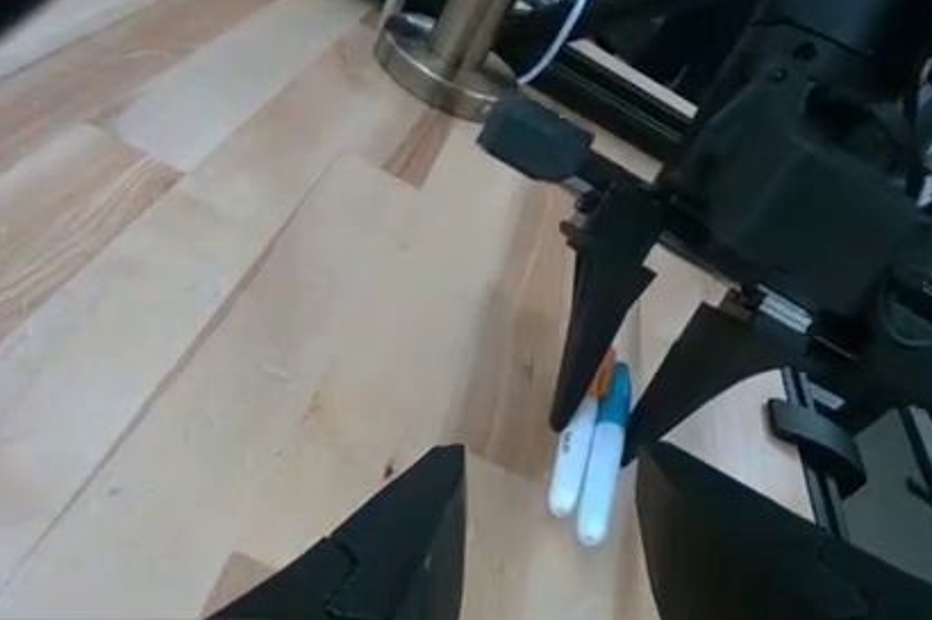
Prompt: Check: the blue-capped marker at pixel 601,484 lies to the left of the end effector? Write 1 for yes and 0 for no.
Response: 0

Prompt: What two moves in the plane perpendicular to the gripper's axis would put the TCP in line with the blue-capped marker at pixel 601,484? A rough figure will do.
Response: right 1 inch, down 3 inches

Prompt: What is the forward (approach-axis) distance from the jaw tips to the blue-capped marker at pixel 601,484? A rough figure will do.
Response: 6 inches

